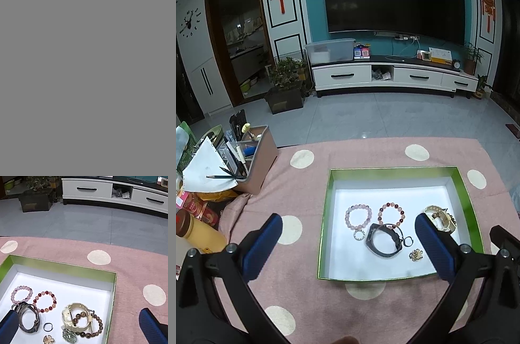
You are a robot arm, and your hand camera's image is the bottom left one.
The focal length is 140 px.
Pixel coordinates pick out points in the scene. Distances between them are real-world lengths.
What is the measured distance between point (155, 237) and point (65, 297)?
1.32m

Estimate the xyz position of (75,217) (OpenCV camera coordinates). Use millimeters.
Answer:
(-89, -479, 1562)

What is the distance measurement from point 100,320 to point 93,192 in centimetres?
160.8

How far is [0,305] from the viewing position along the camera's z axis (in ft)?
1.02

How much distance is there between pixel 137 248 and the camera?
1206mm

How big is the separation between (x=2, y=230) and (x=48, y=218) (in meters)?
0.55

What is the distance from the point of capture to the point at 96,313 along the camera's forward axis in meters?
0.31

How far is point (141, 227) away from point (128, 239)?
32.3 cm

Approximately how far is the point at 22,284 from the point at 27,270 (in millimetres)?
42

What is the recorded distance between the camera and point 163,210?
1.55 meters

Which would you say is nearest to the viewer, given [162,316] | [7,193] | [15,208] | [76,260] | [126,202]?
[162,316]

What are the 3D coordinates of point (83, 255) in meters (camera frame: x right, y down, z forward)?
(-0.001, -0.015, 0.453)

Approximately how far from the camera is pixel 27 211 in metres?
1.69

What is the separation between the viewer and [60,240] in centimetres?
50.0

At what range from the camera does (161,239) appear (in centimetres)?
133.8

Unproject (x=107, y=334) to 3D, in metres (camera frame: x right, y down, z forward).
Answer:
(0.040, 0.120, 0.210)

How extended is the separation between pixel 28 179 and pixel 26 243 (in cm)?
159.4

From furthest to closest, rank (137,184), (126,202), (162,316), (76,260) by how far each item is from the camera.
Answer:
(126,202) > (137,184) > (76,260) > (162,316)

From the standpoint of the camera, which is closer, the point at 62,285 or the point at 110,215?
the point at 62,285

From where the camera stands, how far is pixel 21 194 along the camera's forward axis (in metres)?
1.58

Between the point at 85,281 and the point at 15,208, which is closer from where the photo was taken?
the point at 85,281

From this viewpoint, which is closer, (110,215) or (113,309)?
(113,309)

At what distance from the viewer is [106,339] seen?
7.99 inches
